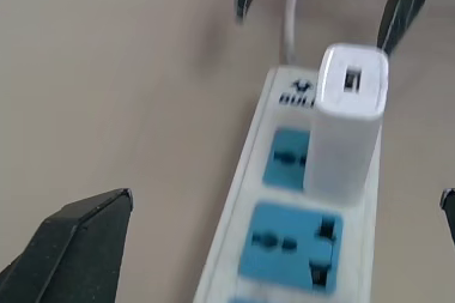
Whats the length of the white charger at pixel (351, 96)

5.9 cm

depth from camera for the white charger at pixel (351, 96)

15.9 cm

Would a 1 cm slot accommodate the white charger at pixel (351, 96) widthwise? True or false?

false

